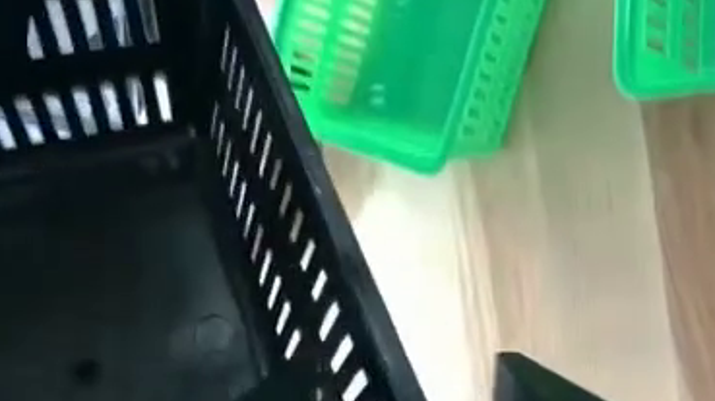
**How far left/right must the TCP travel to sit in line with the black basket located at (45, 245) in centimeters?**
9.0cm left

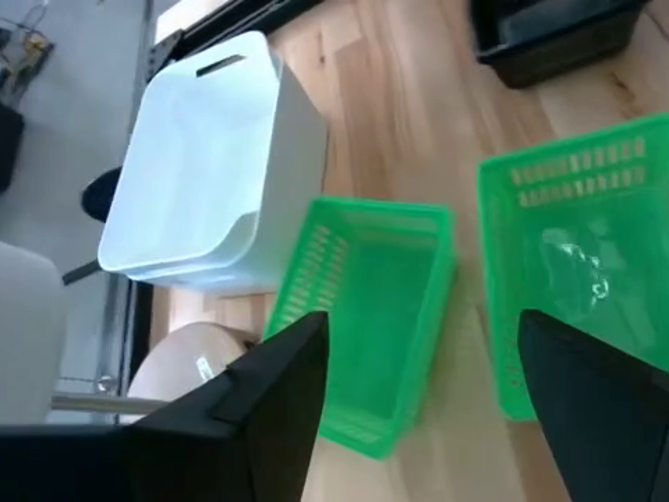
**How far left/right must the TCP travel to sit in line with the black basket located at (542, 36) in centimeters?**
9.4cm right

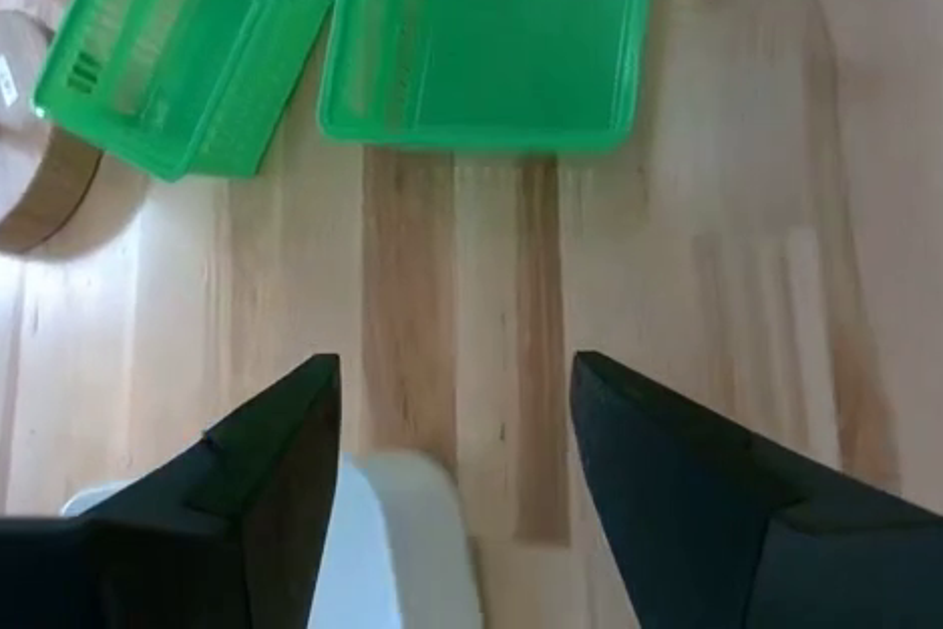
**How far left/right must the TCP travel to sit in line with the green basket located at (183, 45) in centimeters?**
13.3cm left

